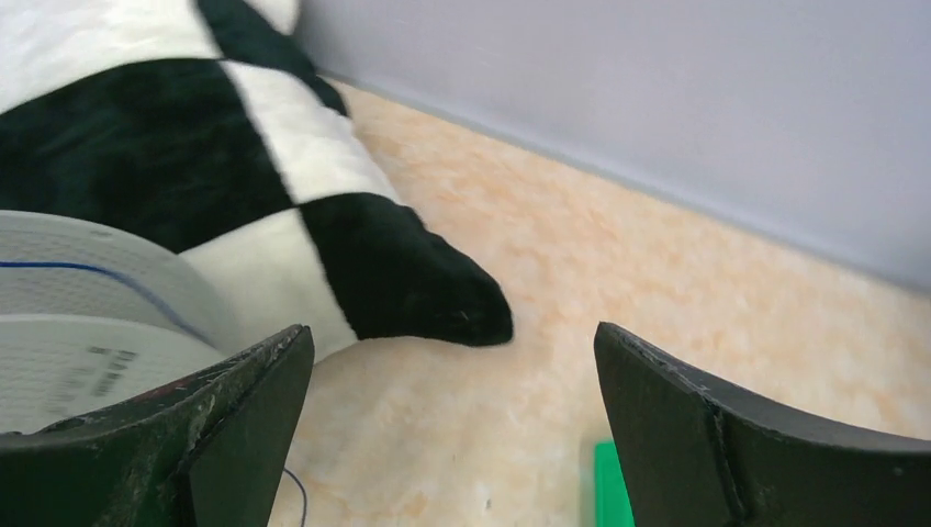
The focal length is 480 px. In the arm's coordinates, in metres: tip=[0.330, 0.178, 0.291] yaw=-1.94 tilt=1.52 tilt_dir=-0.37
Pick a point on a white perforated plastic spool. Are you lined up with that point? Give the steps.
White perforated plastic spool: at (82, 362)
Where the gripper would land if it went straight down: (430, 506)
Offset right in the picture ≈ -0.134 m
Offset up in the picture ≈ 0.003 m
Picture right, in the arm's axes = (cos(yaw), sin(yaw)) = (cos(-1.94), sin(-1.94)) = (-0.361, -0.933)
Picture up, in the arm's axes = (-sin(yaw), cos(yaw)) = (0.933, -0.361)
Move = offset right * picture right + offset up * picture up = -0.134 * (-0.361, -0.933) + 0.003 * (0.933, -0.361) = (0.051, 0.124) m
New position = tip + move = (0.330, 0.178) + (0.051, 0.124) = (0.381, 0.302) m
Length of the move = sqrt(0.051^2 + 0.124^2) = 0.134 m
Lined up (within 0.02 m)? 0.134 >= 0.02, so no
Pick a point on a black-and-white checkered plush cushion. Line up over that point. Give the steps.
Black-and-white checkered plush cushion: at (179, 139)
Where the gripper would land if it went straight down: (430, 506)
Offset right in the picture ≈ -0.176 m
Offset up in the picture ≈ 0.178 m
Picture right, in the arm's axes = (cos(yaw), sin(yaw)) = (cos(-1.94), sin(-1.94)) = (-0.361, -0.933)
Picture up, in the arm's axes = (-sin(yaw), cos(yaw)) = (0.933, -0.361)
Move = offset right * picture right + offset up * picture up = -0.176 * (-0.361, -0.933) + 0.178 * (0.933, -0.361) = (0.230, 0.100) m
New position = tip + move = (0.330, 0.178) + (0.230, 0.100) = (0.560, 0.278) m
Length of the move = sqrt(0.230^2 + 0.100^2) = 0.251 m
Lined up before moving (within 0.02 m)? 0.251 >= 0.02, so no
